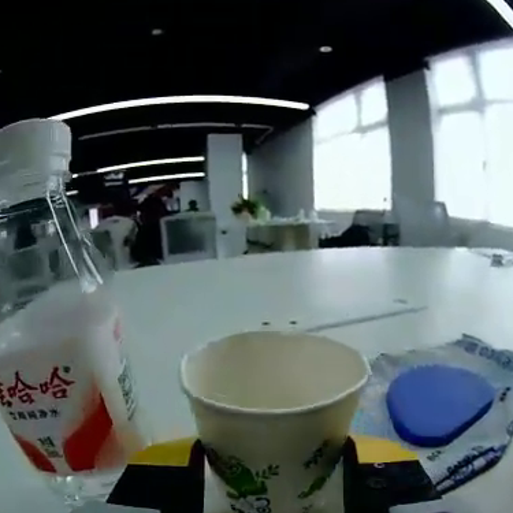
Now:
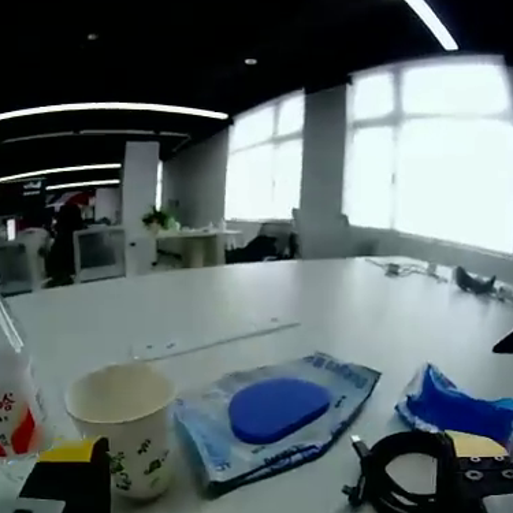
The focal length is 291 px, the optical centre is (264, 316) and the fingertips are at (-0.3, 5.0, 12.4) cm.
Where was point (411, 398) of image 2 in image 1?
out of view
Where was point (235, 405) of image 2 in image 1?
[394, 396]
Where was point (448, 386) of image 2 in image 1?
out of view
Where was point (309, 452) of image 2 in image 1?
[490, 455]
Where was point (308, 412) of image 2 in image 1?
[481, 406]
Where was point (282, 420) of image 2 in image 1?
[454, 416]
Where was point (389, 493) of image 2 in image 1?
out of view
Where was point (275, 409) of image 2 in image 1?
[443, 402]
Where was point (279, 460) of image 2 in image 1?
[462, 467]
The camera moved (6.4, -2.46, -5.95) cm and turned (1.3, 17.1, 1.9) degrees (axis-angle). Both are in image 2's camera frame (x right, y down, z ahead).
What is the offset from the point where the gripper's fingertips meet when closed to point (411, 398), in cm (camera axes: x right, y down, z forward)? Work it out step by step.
Match in image 1: out of view, so can't triangulate
Estimated depth ≈ 26.6 cm
Right of the camera ≈ 15.3 cm
Down from the camera ≈ 8.5 cm
Offset = (right, down, depth) - fingertips = (15.3, 8.5, 26.6) - (-0.3, 5.0, 12.4) = (15.6, 3.5, 14.2) cm
Between the fingers? no
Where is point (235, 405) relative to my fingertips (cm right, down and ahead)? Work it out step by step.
Match in image 1: (394, 396)
Lens distortion: too large to triangulate
Estimated depth ≈ 26.7 cm
Right of the camera ≈ -2.7 cm
Down from the camera ≈ 8.5 cm
Offset = (right, down, depth) - fingertips = (-2.7, 8.5, 26.7) - (-0.3, 5.0, 12.4) = (-2.4, 3.5, 14.3) cm
Between the fingers? no
